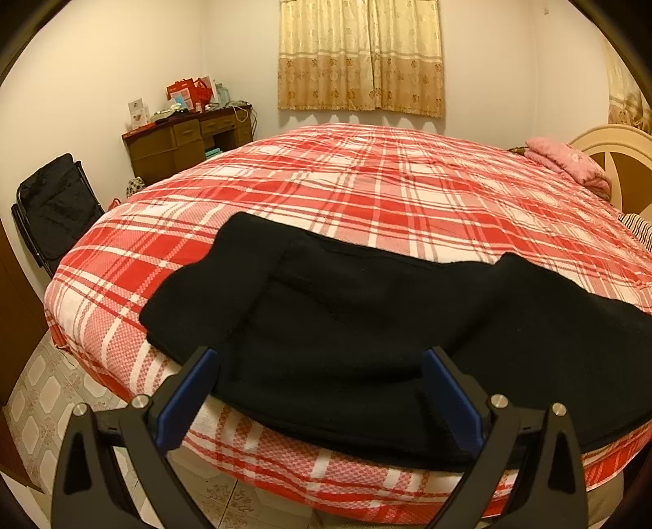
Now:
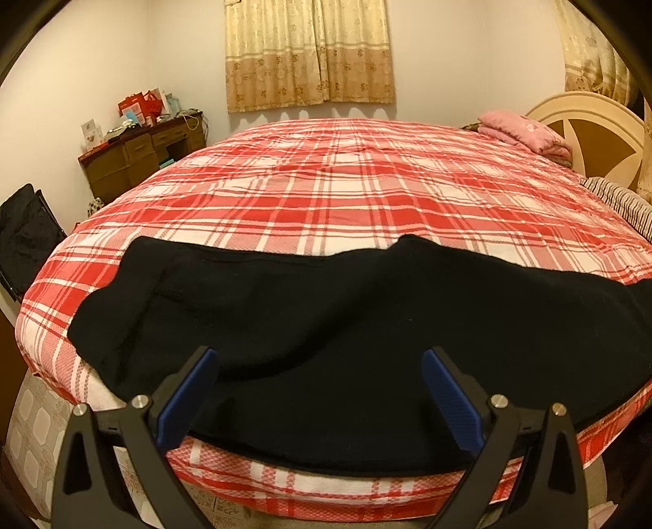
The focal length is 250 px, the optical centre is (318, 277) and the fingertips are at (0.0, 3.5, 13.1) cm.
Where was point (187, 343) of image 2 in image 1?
[320, 340]
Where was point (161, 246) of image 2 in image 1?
[271, 226]
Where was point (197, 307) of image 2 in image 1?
[330, 300]
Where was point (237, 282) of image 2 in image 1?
[370, 278]
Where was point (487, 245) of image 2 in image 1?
[559, 271]
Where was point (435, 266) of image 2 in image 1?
[537, 285]
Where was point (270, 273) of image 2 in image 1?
[404, 273]
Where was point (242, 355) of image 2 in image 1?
[392, 356]
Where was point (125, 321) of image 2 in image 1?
[234, 307]
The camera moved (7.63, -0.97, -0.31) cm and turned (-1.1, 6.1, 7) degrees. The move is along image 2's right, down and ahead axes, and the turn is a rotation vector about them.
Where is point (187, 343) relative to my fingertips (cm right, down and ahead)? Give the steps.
In image 1: (320, 340)
Lens distortion: too large to triangulate
Estimated depth ~ 14.0 cm
Right of the camera ~ -8.4 cm
Down from the camera ~ 4.2 cm
From the fingertips = (right, down, depth) - fingertips = (-8.4, 4.2, 14.0) - (0.0, 3.5, 13.1) = (-8.4, 0.7, 0.9) cm
If I closed now, would that point be between the fingertips? no
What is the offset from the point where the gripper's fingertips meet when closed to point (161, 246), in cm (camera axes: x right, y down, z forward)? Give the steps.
In image 1: (271, 226)
Lens distortion: too large to triangulate
Estimated depth ~ 18.5 cm
Right of the camera ~ -13.7 cm
Down from the camera ~ -2.7 cm
From the fingertips = (right, down, depth) - fingertips = (-13.7, -2.7, 18.5) - (0.0, 3.5, 13.1) = (-13.7, -6.2, 5.4) cm
If I closed now, would that point be between the fingertips? no
